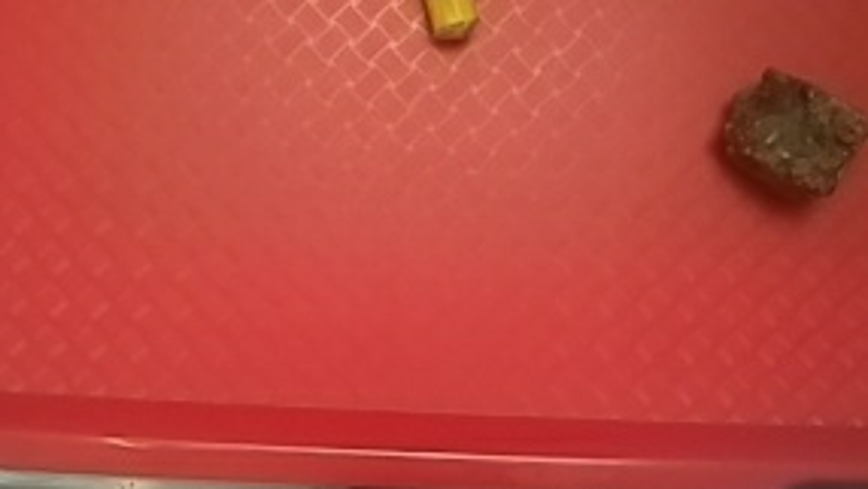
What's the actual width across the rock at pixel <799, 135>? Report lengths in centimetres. The real-world width of the rock at pixel <799, 135> is close to 3.4 cm.
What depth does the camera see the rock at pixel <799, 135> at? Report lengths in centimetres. The rock at pixel <799, 135> lies at roughly 26.4 cm from the camera.
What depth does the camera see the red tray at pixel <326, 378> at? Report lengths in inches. In this image, the depth of the red tray at pixel <326, 378> is roughly 11.1 in.
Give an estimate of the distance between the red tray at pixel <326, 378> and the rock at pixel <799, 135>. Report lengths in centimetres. The real-world distance between the red tray at pixel <326, 378> and the rock at pixel <799, 135> is approximately 14.4 cm.
